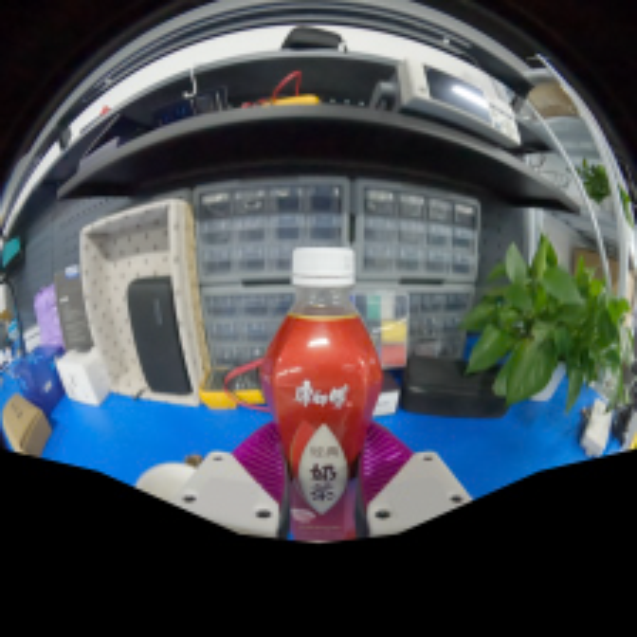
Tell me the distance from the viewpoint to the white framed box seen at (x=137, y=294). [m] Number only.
0.320
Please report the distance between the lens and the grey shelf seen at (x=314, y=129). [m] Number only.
0.278
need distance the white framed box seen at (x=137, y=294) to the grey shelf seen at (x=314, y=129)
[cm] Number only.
36.9
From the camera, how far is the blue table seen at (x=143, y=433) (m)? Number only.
0.298
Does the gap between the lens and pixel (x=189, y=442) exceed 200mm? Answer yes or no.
Yes
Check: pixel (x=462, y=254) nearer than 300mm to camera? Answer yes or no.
No
